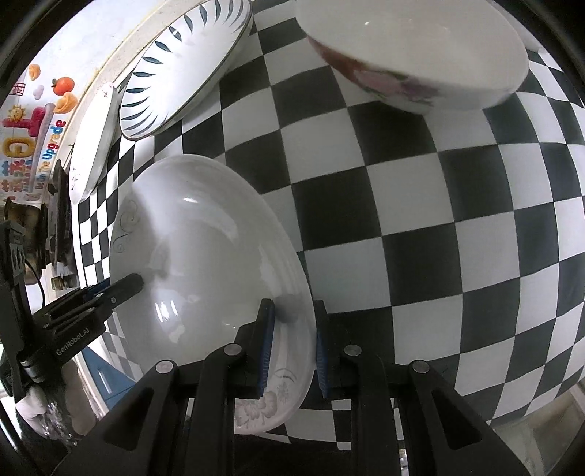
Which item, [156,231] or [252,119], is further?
[156,231]

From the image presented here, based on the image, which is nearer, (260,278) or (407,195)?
(407,195)

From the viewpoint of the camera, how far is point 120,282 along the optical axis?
0.15 meters

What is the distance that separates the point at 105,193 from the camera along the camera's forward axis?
0.22m

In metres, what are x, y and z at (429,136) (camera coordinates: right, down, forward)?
(0.076, -0.062, 0.095)

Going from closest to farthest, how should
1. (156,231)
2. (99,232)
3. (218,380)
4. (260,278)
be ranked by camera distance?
(218,380) → (260,278) → (156,231) → (99,232)

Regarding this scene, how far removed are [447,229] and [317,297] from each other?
3.28 inches

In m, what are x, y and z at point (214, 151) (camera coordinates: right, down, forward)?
(-0.056, -0.071, 0.146)

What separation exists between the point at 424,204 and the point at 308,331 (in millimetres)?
87

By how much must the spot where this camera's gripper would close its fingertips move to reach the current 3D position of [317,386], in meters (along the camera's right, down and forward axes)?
(0.017, 0.057, 0.004)

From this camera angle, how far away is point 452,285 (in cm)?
9.8

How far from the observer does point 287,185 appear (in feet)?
0.42

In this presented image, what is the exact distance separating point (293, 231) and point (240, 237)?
3.1 cm

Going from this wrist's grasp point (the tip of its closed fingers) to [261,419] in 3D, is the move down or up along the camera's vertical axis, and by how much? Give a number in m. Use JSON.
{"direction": "down", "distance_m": 0.069}

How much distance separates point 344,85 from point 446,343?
0.17 m

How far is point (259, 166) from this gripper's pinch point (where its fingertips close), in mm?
91

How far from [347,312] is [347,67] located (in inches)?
4.78

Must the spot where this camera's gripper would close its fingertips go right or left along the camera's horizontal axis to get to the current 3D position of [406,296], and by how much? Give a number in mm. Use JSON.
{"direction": "right", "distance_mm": 61}

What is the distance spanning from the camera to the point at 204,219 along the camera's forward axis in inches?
5.38

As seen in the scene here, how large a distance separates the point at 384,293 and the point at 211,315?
0.11m

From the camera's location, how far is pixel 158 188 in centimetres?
13.3

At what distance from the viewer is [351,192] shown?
115 millimetres

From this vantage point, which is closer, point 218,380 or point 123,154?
point 218,380

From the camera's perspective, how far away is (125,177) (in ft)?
0.65

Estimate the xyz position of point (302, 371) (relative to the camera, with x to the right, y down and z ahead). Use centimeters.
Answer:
(0.5, 6.0, 9.9)

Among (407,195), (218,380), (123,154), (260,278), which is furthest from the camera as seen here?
(123,154)

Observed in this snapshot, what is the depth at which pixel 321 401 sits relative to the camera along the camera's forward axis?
5.24 inches
